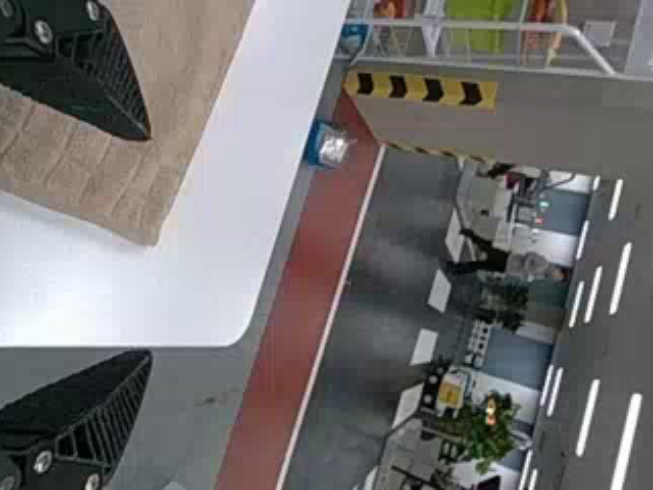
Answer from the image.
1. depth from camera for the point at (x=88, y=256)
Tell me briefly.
Maybe 0.34 metres.
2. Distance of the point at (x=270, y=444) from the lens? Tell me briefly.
About 2.69 metres.
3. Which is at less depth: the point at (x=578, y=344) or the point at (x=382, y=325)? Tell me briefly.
The point at (x=382, y=325), it seems.
